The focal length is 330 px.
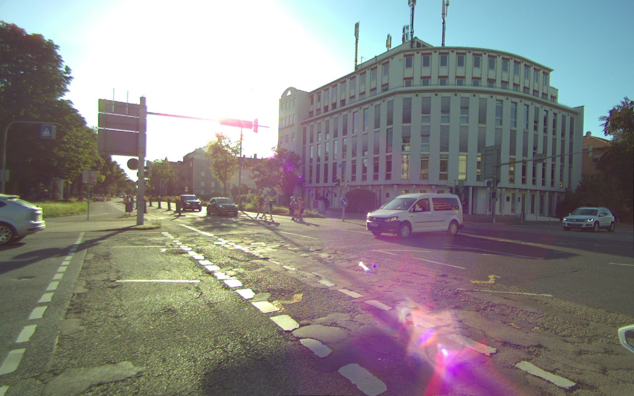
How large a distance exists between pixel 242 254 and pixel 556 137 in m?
56.0

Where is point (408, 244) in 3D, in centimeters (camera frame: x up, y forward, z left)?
(-132, 1027, -281)

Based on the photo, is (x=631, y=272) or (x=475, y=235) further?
(x=475, y=235)

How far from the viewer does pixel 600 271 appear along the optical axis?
22.6ft

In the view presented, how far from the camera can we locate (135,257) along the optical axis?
7.27m

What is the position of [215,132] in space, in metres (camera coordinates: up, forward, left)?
(8.54, 42.46, 13.53)

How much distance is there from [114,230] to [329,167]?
144 feet

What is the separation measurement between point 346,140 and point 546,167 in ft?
96.7

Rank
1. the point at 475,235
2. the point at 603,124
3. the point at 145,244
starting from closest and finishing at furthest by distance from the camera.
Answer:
1. the point at 145,244
2. the point at 475,235
3. the point at 603,124

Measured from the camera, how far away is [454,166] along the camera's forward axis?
41980mm

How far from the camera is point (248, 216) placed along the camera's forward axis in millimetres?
22224

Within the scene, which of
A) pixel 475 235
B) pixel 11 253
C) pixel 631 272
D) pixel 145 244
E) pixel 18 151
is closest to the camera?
pixel 631 272

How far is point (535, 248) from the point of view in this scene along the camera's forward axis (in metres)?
10.0

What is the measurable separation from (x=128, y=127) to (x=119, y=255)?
461 inches

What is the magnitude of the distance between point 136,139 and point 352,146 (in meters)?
38.4

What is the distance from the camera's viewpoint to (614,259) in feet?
27.5

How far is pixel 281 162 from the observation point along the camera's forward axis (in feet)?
187

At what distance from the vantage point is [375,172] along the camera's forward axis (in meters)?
47.8

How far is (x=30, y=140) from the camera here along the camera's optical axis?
29665 mm

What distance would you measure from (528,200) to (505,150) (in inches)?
389

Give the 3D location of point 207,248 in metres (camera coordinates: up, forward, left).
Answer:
(-1.27, 8.90, 3.07)

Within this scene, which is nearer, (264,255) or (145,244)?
(264,255)

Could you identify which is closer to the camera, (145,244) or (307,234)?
(145,244)
